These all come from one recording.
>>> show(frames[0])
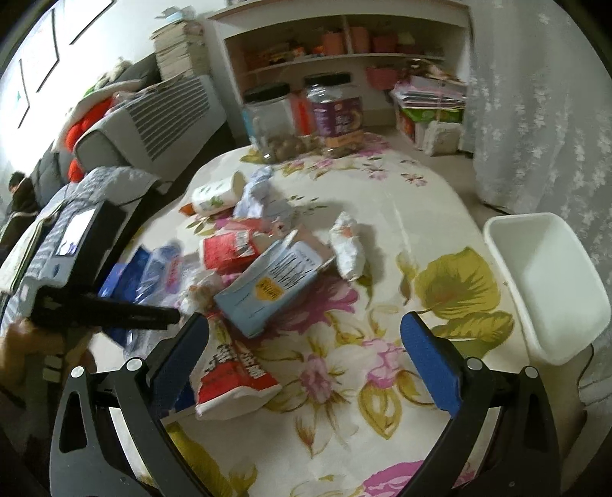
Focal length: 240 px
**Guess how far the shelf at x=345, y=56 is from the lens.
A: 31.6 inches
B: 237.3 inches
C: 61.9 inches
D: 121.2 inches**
A

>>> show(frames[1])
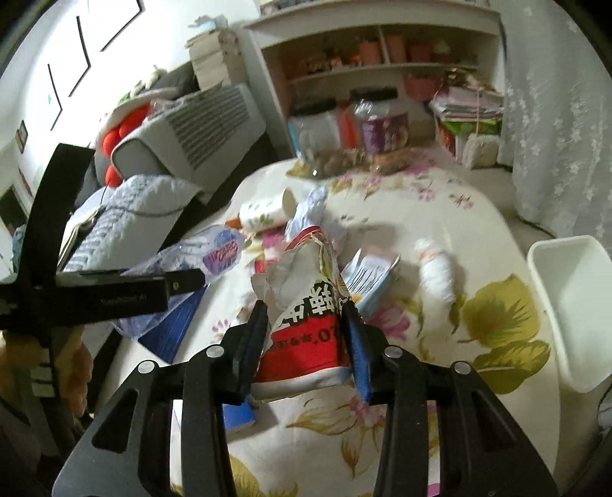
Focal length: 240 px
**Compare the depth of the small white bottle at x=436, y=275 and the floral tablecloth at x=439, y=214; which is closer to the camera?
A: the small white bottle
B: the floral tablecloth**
A

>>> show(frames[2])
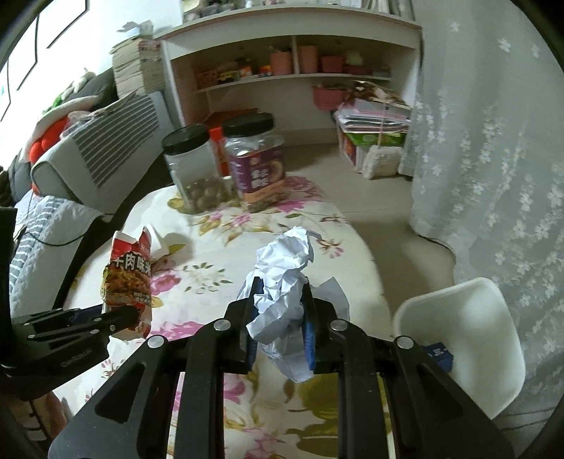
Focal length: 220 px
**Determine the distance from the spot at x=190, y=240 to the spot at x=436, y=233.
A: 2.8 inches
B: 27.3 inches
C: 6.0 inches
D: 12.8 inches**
B

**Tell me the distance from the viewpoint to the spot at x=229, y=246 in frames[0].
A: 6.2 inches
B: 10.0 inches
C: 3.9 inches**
B

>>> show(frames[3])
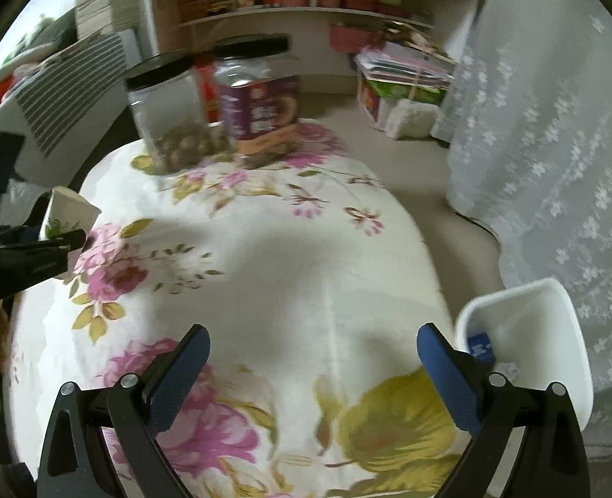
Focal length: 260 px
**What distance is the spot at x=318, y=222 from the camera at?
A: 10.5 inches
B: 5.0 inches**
A

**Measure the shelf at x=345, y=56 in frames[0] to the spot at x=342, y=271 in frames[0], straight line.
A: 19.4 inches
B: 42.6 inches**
B

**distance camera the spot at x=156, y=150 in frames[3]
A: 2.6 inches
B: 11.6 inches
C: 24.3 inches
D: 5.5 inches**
B

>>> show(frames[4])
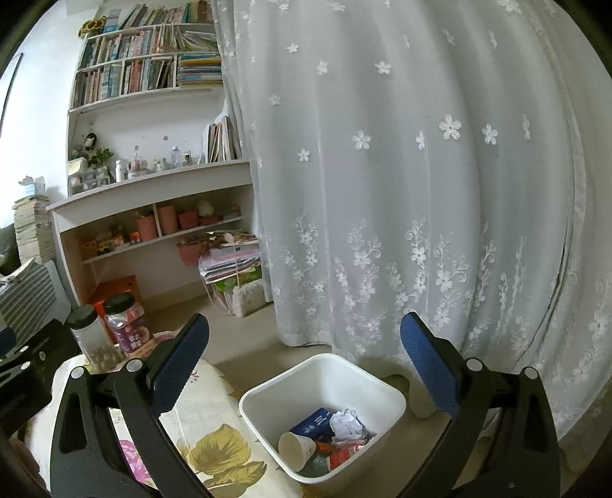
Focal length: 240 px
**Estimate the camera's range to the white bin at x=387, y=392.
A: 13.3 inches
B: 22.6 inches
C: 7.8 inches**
A

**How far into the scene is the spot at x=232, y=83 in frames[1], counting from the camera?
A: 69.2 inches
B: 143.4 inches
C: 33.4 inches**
C

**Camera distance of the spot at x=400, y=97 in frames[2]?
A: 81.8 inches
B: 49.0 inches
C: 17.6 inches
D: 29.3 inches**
D

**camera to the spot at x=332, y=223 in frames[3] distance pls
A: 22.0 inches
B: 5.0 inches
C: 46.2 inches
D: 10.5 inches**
D

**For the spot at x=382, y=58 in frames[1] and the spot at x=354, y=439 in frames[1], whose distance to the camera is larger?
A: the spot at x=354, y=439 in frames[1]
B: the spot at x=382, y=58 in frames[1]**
B

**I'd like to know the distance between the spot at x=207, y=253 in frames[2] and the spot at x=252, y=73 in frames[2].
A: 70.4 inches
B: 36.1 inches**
B

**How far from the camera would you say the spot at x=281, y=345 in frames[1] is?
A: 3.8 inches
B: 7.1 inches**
A

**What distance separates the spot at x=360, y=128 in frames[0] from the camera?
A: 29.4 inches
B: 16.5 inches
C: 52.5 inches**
B

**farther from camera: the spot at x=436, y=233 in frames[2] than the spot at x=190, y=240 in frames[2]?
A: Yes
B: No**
A

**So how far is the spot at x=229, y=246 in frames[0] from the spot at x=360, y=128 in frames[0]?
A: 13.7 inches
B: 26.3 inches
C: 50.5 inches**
A

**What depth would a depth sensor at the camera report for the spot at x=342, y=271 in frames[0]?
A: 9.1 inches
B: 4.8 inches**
A

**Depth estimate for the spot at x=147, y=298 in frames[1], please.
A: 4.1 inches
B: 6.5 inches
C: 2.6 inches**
A

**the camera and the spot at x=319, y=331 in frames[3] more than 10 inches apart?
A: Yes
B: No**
B

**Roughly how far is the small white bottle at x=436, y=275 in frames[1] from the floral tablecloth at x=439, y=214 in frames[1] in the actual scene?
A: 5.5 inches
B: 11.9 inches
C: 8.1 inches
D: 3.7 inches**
A

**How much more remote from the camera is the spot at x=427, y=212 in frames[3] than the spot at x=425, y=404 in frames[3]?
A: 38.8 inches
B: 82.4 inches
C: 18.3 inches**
C

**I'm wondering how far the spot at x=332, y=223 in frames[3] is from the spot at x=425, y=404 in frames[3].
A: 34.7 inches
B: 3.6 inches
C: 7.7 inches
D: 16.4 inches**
C

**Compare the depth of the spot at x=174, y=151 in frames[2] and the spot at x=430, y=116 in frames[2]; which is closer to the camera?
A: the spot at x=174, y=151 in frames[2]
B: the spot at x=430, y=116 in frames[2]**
A

